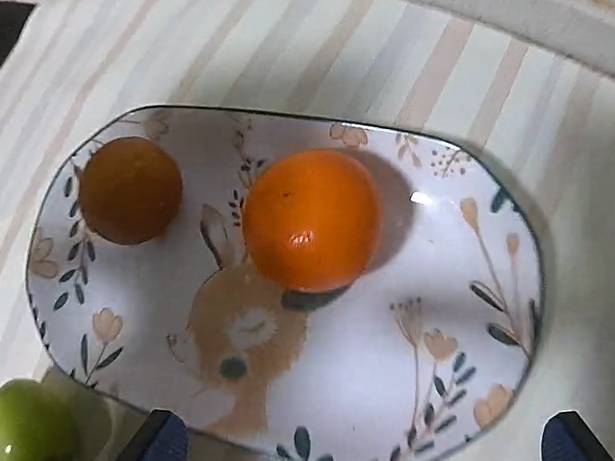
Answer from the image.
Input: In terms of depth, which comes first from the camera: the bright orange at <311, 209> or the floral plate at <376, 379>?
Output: bright orange
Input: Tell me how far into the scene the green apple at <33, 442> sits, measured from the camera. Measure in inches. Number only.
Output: 7.6
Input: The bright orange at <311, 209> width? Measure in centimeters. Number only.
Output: 5.7
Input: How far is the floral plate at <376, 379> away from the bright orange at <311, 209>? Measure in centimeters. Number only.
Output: 8.1
